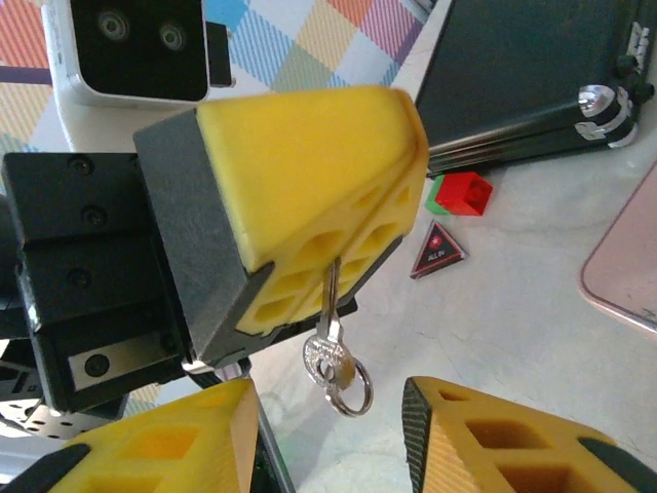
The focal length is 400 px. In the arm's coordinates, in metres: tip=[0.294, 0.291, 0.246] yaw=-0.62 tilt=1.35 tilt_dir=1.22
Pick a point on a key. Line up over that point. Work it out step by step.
Key: pixel (331, 308)
Going straight down, the gripper lands: below the image
Offset right in the image ≈ 0.007 m
Offset up in the image ≈ 0.020 m
Image right, in the arm's axes = (cos(yaw), sin(yaw)) = (cos(-0.62), sin(-0.62)) = (0.814, -0.581)
Image up, in the arm's axes = (-sin(yaw), cos(yaw)) = (0.581, 0.814)
Move = offset right · image right + offset up · image up = 0.007 · (0.814, -0.581) + 0.020 · (0.581, 0.814) = (0.017, 0.012) m
New position = tip + move = (0.294, 0.291) + (0.017, 0.012) = (0.311, 0.303) m
Length of the move = √(0.017² + 0.012²) = 0.021 m
Lined up to begin with (within 0.02 m)? 0.021 ≥ 0.02, so no
